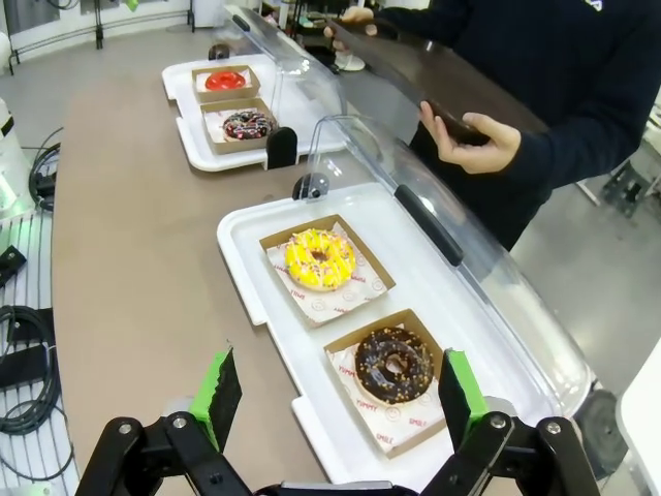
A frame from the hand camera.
The yellow donut at (320,260) is roughly 0.091 metres across.
From where the picture was taken, the chocolate donut at (390,348) is about 0.411 metres away.
The picture puts the brown paper box at (205,97) at a depth of 0.721 metres.
